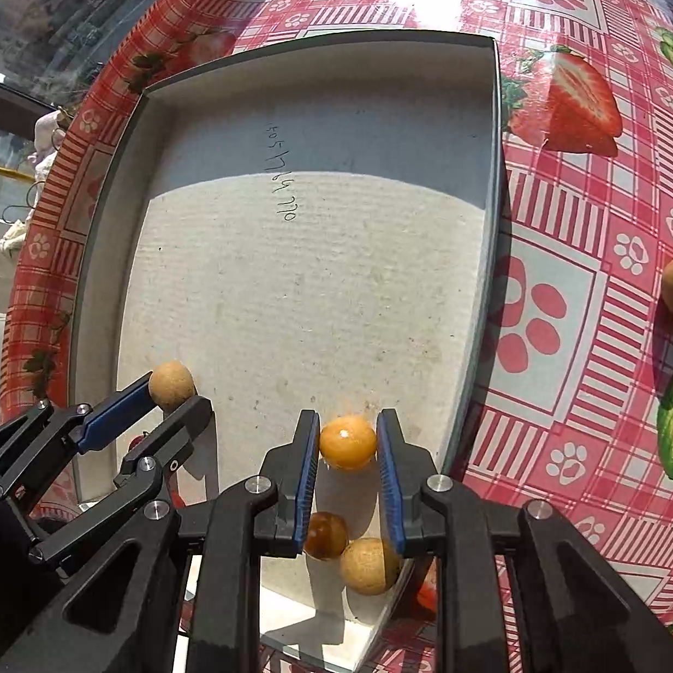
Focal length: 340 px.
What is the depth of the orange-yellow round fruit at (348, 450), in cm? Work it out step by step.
Real size: about 2.1 cm
Endpoints: (348, 414), (348, 471)
Size in pixels = 471 - 414 = 57 px
Distance from the camera = focal length * real size / size in pixels = 340 * 2.1 / 57 = 12.5 cm
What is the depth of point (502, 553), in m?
0.063
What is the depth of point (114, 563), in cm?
4.6
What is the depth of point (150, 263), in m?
0.173
